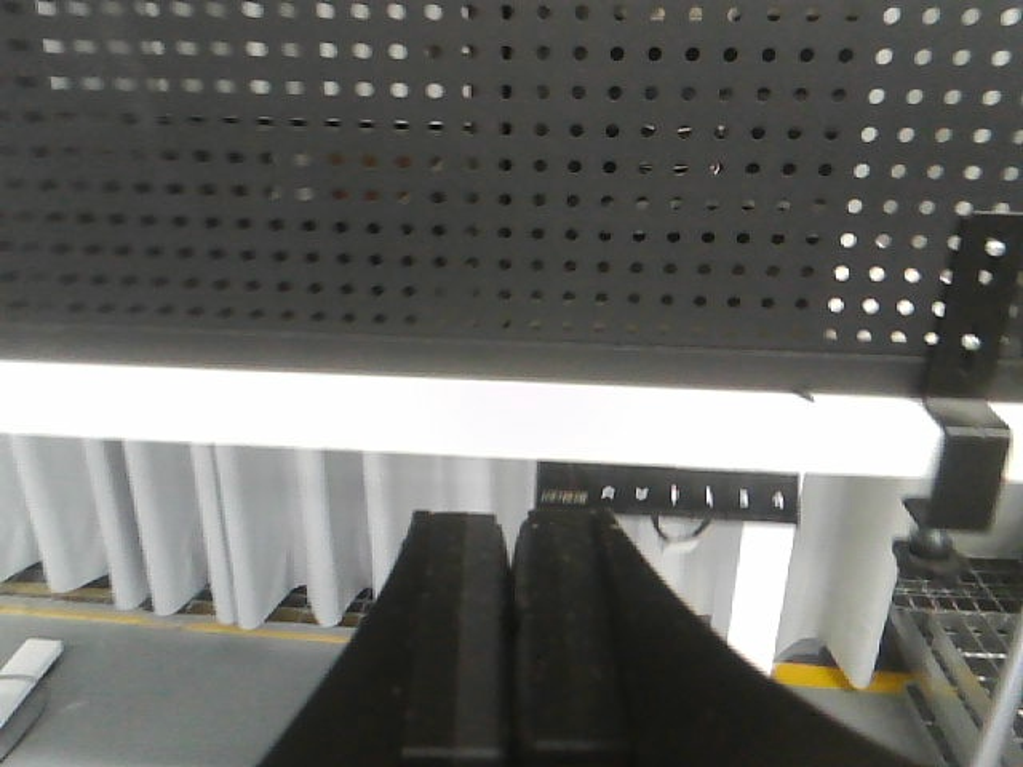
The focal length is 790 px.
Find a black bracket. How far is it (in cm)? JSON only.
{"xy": [979, 296], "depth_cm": 36.9}
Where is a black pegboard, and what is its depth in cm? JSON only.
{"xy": [683, 192], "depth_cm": 36.1}
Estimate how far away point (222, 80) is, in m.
0.36
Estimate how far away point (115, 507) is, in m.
1.33
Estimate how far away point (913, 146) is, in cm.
34.5
